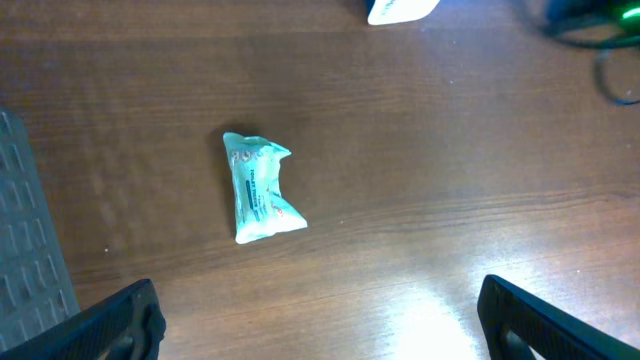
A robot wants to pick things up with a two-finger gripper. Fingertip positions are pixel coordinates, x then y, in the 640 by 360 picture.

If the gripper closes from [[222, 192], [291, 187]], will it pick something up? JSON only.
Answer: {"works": true}

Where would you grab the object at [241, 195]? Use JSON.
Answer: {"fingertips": [[225, 191], [287, 184]]}

